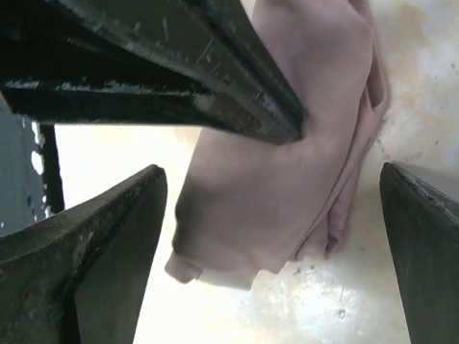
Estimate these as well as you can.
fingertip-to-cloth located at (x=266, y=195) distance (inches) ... 0.5
